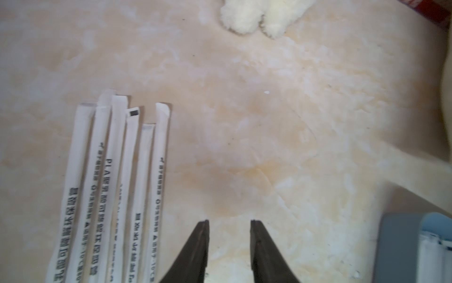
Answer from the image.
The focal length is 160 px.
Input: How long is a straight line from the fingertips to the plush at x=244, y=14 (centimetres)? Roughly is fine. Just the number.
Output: 20
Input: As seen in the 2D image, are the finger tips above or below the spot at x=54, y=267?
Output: above
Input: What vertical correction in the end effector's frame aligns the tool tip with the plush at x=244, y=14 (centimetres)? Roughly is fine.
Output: 13 up
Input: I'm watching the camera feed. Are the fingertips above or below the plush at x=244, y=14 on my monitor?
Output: below
